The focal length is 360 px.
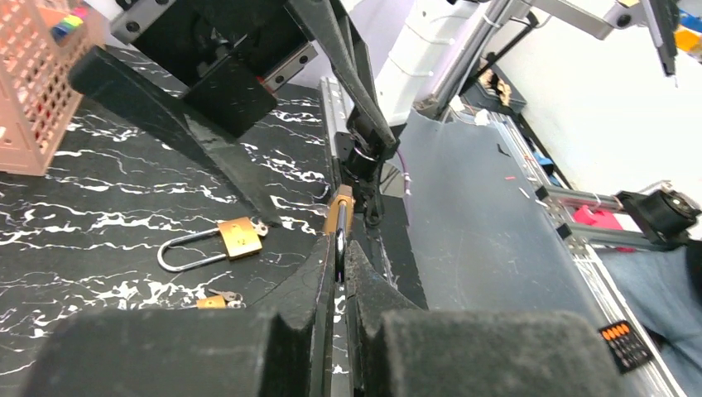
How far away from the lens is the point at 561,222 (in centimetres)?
78.3

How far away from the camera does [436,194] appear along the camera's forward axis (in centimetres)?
71.3

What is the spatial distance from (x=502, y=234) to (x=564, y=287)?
0.147 m

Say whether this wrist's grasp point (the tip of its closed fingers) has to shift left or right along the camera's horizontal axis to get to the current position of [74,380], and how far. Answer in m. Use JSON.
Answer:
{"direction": "left", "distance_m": 0.020}

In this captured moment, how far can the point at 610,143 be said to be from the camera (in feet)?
7.093

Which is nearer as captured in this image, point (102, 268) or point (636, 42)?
point (102, 268)

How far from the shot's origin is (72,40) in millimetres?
508

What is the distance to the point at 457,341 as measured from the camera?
3.2cm

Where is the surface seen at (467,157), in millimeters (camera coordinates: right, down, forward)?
(288, -104, 839)

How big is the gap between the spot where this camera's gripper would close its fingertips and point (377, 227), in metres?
0.458

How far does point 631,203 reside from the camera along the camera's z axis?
888mm

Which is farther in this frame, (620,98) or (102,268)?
(620,98)

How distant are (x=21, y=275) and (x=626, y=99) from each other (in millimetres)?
2727

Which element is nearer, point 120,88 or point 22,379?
point 120,88

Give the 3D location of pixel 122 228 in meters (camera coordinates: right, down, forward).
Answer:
(-0.285, 0.034, 0.457)

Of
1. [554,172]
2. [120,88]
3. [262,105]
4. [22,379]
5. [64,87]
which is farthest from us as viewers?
[554,172]

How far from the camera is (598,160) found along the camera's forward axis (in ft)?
7.310

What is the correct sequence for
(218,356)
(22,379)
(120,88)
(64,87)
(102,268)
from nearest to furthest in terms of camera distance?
(218,356) < (120,88) < (22,379) < (102,268) < (64,87)

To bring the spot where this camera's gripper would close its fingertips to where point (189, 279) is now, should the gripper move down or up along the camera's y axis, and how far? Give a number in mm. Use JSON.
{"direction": "down", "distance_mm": 79}

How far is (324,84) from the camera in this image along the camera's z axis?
817 millimetres

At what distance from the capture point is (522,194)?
0.818 m

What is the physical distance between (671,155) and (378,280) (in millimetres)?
2500

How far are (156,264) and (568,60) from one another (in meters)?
2.874

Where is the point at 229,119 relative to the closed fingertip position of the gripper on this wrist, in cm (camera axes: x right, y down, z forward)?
(-7.0, -7.0, 7.7)

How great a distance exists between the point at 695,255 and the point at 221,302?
3.491 ft

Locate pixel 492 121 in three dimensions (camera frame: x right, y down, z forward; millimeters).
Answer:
(417, -227, 1000)

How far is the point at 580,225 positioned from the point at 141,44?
880mm
